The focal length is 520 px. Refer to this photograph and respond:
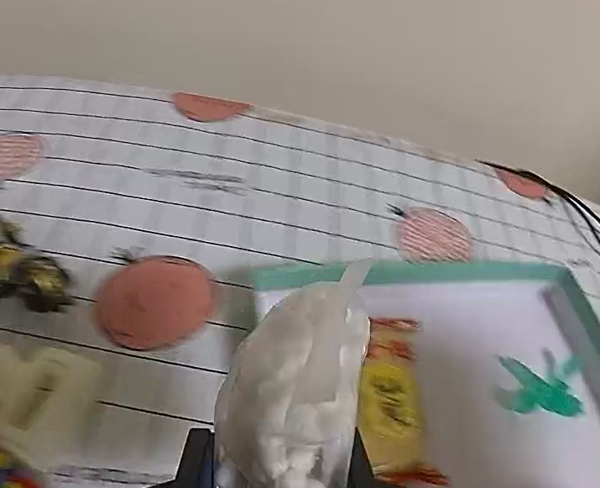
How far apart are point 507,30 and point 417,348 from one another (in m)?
0.305

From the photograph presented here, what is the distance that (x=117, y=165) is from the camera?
1.129 feet

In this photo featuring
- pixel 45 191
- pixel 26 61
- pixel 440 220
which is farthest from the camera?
pixel 26 61

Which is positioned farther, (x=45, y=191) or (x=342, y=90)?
(x=342, y=90)

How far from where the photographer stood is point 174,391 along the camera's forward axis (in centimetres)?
23.9

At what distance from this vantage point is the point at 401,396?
23.2 centimetres

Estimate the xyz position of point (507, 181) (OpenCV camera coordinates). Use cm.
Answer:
(18.9, -6.1, 44.4)

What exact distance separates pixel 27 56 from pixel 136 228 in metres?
0.249

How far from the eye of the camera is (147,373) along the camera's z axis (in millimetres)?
242

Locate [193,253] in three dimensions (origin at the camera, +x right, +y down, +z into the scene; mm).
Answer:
(-64, 5, 304)

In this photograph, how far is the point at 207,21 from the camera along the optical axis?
409 millimetres

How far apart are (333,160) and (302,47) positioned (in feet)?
0.372

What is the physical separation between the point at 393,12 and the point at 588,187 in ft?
0.962

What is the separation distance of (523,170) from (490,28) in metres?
0.141

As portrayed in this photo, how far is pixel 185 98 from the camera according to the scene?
1.368 feet

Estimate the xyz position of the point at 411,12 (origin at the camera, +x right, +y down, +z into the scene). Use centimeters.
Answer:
(9.7, -20.2, 40.7)

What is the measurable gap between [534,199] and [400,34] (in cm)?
18.8

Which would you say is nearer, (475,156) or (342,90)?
(342,90)

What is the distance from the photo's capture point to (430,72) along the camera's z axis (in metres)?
0.443

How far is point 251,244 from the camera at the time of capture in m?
0.319

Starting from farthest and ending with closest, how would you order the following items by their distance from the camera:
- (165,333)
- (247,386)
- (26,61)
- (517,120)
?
(517,120)
(26,61)
(165,333)
(247,386)

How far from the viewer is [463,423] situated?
25.8cm

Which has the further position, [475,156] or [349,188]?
[475,156]
